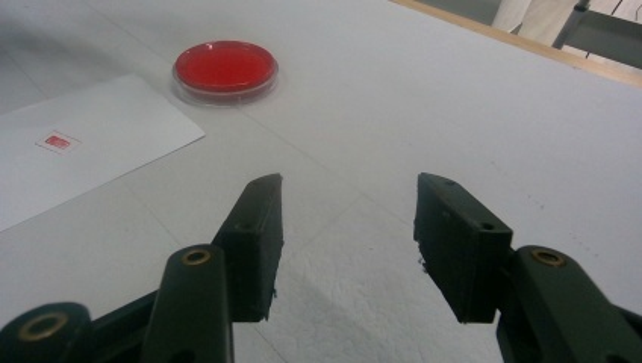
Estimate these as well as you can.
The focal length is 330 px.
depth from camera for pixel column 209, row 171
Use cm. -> 19.4 cm.
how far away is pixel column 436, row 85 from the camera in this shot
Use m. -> 0.285 m.
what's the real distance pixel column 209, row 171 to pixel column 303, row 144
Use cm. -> 6.2 cm.
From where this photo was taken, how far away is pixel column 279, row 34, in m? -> 0.334 m.
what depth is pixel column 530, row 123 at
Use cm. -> 25.5 cm.
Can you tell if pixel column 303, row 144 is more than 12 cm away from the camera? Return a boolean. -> True
